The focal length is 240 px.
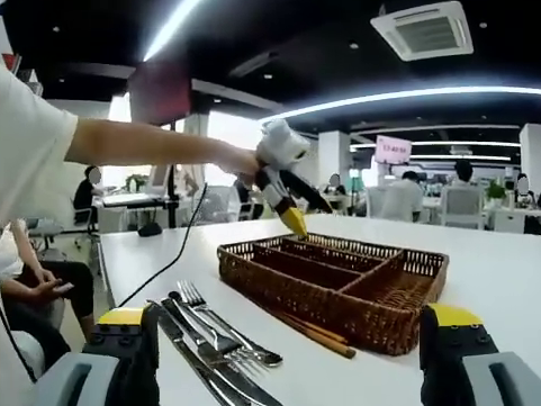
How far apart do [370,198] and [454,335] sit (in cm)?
233.5

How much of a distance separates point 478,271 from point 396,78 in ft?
11.634

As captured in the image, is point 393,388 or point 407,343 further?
point 407,343

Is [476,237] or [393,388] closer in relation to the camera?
[393,388]

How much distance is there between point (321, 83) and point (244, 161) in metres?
3.848

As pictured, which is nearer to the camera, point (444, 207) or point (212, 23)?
point (444, 207)

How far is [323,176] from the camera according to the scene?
6.058 metres

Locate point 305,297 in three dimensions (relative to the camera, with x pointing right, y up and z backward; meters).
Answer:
(0.040, -0.111, -0.263)

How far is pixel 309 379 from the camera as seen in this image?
16.3cm

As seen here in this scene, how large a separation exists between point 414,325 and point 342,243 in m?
0.337

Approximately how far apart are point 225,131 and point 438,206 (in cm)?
427.3

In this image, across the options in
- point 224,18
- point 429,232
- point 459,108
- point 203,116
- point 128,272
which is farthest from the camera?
point 203,116

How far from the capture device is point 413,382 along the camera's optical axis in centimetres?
13.3

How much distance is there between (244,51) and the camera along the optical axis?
2842mm

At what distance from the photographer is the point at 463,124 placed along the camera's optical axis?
136.46 inches

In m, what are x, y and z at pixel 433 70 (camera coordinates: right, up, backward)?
(2.203, 1.851, -2.317)

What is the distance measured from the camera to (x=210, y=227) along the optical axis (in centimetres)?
90.3

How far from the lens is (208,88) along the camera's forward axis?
391.7 cm

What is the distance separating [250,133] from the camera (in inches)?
208.74

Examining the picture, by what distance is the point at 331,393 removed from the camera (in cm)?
14.3

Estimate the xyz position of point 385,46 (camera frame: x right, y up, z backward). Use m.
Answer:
(1.368, 1.931, -2.200)

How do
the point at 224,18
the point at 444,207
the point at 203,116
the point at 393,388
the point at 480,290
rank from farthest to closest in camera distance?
the point at 203,116 > the point at 224,18 > the point at 444,207 > the point at 480,290 > the point at 393,388

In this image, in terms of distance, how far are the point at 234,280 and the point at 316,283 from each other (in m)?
0.132
